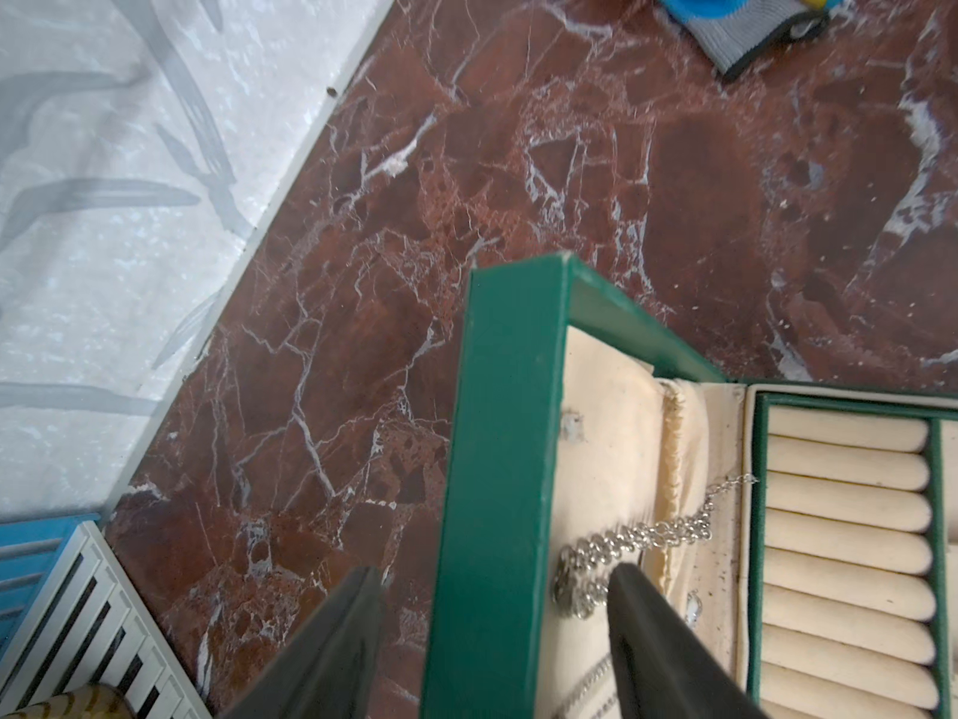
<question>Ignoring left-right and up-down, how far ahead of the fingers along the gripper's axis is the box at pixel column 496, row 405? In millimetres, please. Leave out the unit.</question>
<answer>12</answer>
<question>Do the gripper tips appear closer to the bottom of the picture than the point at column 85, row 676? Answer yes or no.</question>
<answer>no</answer>
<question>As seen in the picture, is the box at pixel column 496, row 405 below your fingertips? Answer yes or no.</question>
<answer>no</answer>
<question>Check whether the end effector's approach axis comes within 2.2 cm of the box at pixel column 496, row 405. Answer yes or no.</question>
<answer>no</answer>
